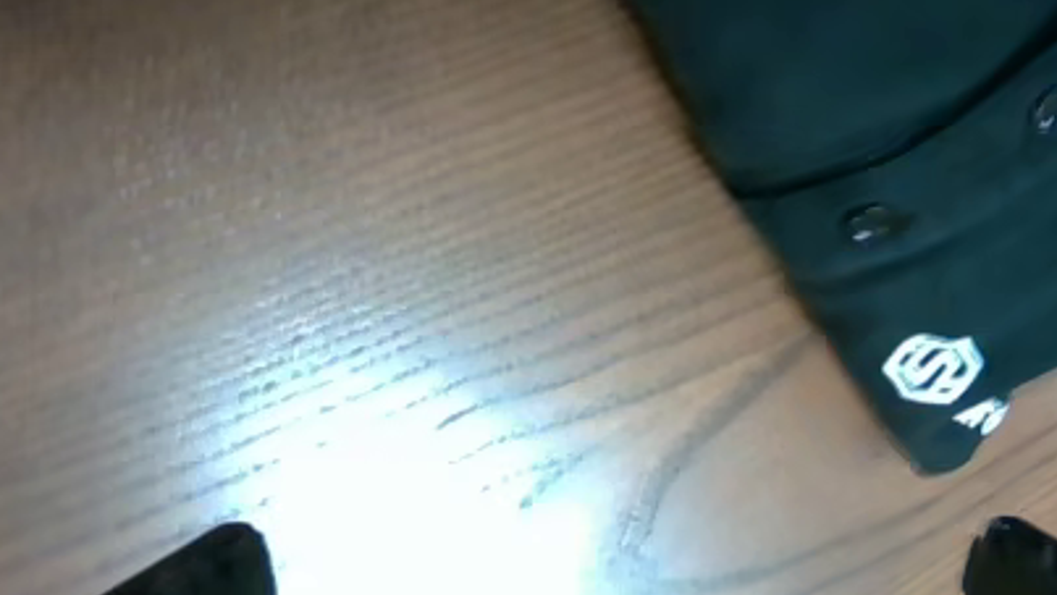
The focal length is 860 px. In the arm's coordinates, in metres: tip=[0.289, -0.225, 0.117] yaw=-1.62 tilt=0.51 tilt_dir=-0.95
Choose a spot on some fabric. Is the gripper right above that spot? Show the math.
Fabric: pixel (1050, 17)
Going straight down, the gripper lands at: (413, 330)
Offset right in the picture: about 0.172 m
Offset up in the picture: about 0.082 m
Picture right, in the arm's axes = (cos(yaw), sin(yaw)) = (cos(-1.62), sin(-1.62)) = (-0.049, -0.999)
Picture up, in the arm's axes = (-sin(yaw), cos(yaw)) = (0.999, -0.049)
Move = offset right * picture right + offset up * picture up = 0.172 * (-0.049, -0.999) + 0.082 * (0.999, -0.049) = (0.073, -0.176) m
Target = tip + move = (0.289, -0.225) + (0.073, -0.176) = (0.362, -0.401) m
Distance to move = sqrt(0.073^2 + (-0.176)^2) = 0.191 m
Lined up (within 0.02 m)? 0.191 >= 0.02, so no
